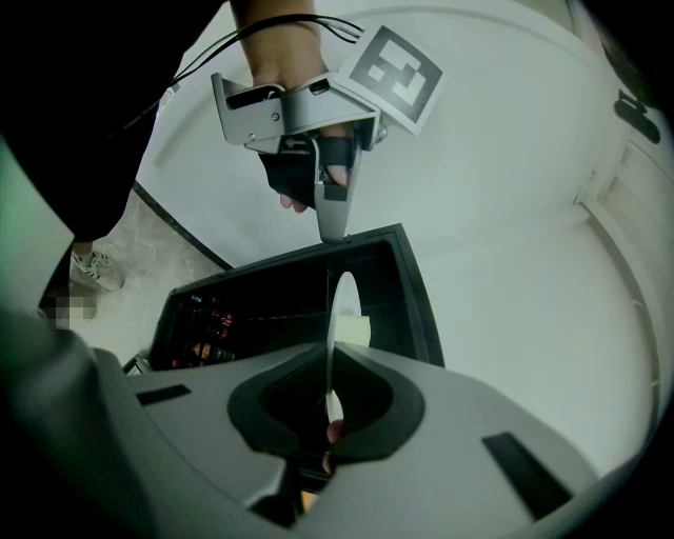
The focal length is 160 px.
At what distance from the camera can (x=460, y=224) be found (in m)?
0.69

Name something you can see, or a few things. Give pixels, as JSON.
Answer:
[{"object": "plate", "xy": [340, 300]}]

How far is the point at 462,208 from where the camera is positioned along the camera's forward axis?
61.9 centimetres

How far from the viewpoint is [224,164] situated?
1.650 ft

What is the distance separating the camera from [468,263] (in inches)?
26.01

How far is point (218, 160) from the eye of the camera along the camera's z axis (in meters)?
0.48

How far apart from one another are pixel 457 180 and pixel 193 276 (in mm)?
1506

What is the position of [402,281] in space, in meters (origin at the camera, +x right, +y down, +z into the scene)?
(0.103, 0.022, 0.239)

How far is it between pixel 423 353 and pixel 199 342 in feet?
2.57

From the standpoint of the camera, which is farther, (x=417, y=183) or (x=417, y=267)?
(x=417, y=183)

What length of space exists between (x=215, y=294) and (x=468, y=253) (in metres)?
1.15

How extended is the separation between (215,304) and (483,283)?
1187mm

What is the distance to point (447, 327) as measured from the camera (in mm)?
565

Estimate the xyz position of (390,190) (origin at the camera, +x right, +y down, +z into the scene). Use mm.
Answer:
(211, -310, 584)

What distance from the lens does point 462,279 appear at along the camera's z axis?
2.088 ft

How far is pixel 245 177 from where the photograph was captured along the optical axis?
557mm

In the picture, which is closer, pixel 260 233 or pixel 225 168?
pixel 225 168

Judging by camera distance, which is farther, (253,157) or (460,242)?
(460,242)
